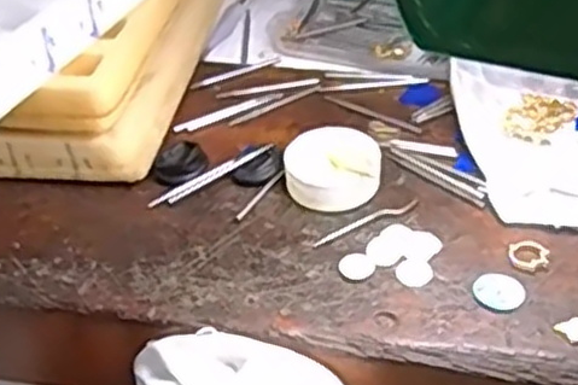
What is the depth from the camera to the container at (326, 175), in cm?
30.2
